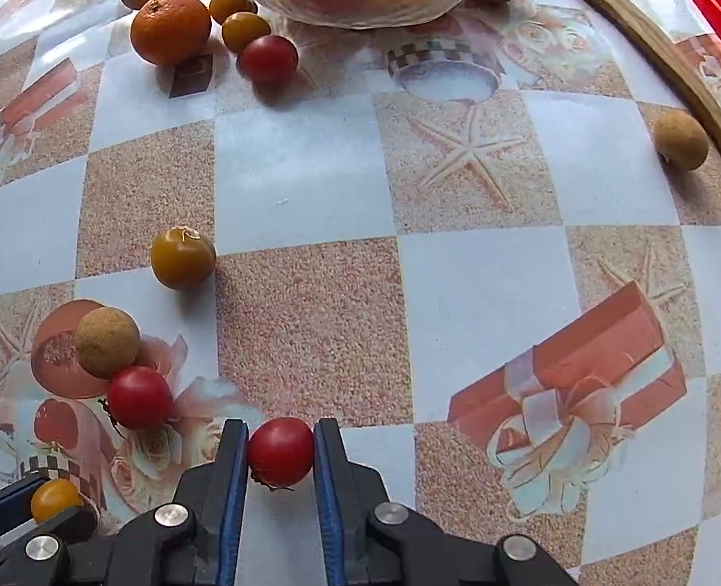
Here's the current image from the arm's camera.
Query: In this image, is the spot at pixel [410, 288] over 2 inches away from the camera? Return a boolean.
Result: true
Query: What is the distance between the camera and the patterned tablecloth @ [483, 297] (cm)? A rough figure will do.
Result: 14 centimeters
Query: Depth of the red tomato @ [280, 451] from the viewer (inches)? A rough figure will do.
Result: 4 inches
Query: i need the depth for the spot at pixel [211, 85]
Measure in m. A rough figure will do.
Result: 0.17 meters
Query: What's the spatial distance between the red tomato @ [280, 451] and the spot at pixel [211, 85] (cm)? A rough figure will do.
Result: 15 centimeters
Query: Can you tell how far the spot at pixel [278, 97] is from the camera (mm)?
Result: 163 millimeters
